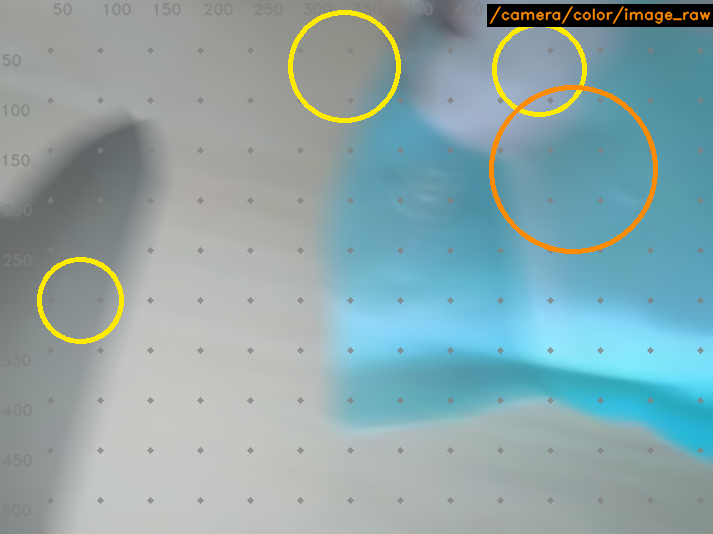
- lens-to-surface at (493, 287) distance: 16.6 centimeters.
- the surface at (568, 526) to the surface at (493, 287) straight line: 8.0 centimeters.
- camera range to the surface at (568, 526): 22.0 centimeters.
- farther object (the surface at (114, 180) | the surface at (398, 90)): The surface at (398, 90).
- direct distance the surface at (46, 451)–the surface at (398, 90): 10.5 centimeters.
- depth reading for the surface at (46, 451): 9.6 centimeters.
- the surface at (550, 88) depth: 16.9 centimeters.
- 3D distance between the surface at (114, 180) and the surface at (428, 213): 7.0 centimeters.
